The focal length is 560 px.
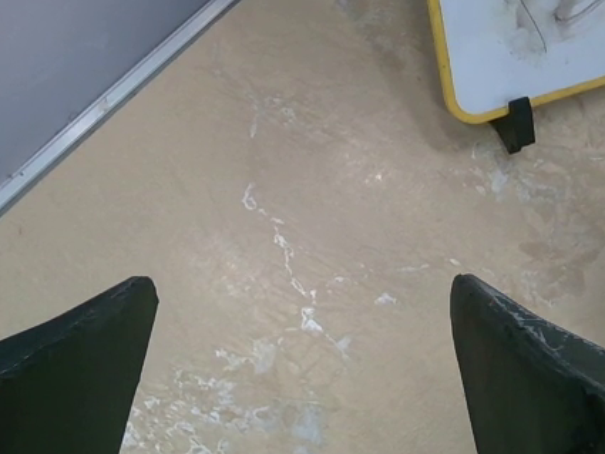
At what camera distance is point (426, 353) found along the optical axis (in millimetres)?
341

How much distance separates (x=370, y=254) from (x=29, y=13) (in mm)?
245

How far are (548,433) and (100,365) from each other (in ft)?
0.275

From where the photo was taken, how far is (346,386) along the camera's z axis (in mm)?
337

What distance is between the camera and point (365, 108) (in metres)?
0.377

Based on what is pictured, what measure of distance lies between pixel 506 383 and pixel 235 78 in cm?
31.9

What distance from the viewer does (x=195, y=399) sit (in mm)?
336

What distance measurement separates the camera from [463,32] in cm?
32.3

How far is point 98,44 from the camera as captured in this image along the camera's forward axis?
37.7 centimetres

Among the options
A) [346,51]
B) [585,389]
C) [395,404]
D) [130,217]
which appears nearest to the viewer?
[585,389]

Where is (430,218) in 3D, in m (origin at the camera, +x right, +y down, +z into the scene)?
(0.084, -0.006, 0.360)

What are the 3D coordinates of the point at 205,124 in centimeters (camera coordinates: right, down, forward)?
(-6.5, -6.9, 37.4)

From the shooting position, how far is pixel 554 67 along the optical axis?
342mm

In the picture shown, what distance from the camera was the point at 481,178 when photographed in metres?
0.366

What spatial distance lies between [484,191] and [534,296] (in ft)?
0.246

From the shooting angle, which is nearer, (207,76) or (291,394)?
(291,394)

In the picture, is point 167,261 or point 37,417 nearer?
point 37,417

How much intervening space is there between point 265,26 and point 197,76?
61 mm

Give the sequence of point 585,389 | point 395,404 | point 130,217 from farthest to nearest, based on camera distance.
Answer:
point 130,217, point 395,404, point 585,389

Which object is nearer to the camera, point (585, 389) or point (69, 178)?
point (585, 389)

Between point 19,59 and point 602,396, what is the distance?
0.357m

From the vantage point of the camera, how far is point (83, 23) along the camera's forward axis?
0.352 metres

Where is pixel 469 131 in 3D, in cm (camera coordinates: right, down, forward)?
(11.5, -6.6, 37.3)
